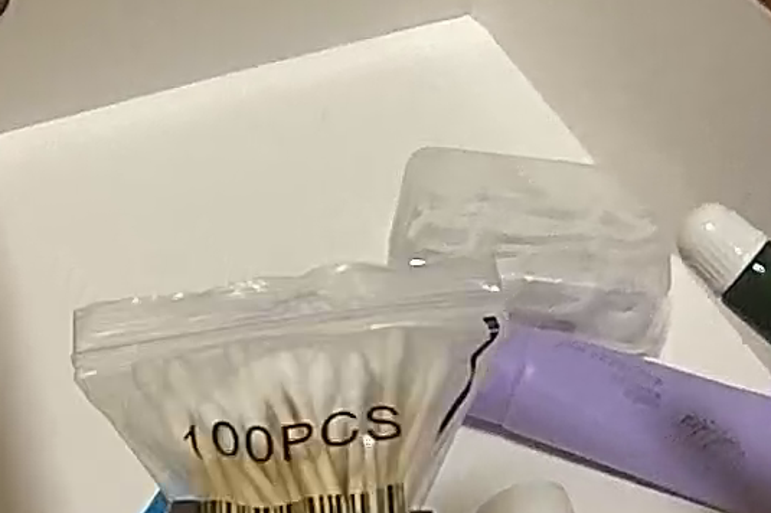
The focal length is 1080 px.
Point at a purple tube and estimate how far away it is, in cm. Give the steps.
Pixel: (706, 443)
Endpoints: (626, 478), (667, 366)
Size in the image = sqrt((667 - 626)**2 + (478 - 366)**2) = 119 px
True size ~ 3.3 cm
Distance = focal length * true size / size in the image = 1080 * 3.3 / 119 = 29.9 cm
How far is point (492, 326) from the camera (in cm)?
16.4
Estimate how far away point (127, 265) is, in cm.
34.5
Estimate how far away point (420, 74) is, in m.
0.408
